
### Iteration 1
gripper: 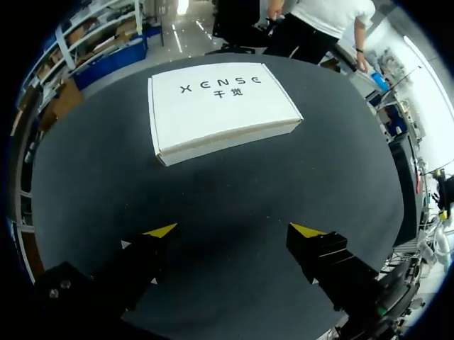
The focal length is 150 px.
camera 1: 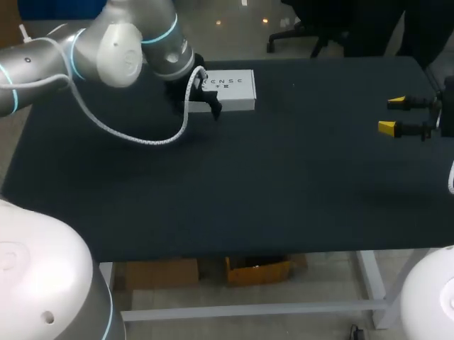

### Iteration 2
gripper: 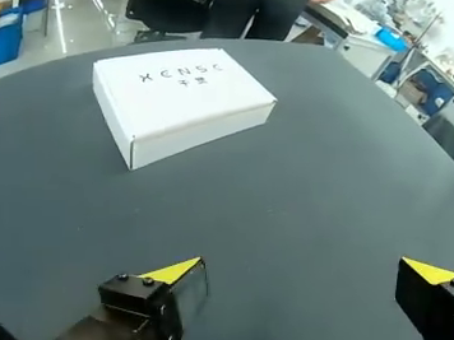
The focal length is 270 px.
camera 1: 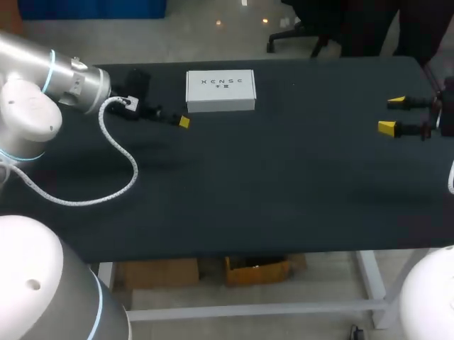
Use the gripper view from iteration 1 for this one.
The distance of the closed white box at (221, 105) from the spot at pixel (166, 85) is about 9.2 cm.
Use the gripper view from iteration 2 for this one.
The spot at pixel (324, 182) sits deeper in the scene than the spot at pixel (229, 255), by 9.9 cm.
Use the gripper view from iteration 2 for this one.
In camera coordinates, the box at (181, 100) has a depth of 28.6 cm.
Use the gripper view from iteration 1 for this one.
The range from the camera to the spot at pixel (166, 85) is 17.3 cm.
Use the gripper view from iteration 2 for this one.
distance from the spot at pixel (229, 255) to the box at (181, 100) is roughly 16.8 cm
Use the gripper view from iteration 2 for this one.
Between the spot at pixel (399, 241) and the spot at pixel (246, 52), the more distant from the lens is the spot at pixel (246, 52).
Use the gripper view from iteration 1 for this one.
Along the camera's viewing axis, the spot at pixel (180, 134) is 15.6 cm out.
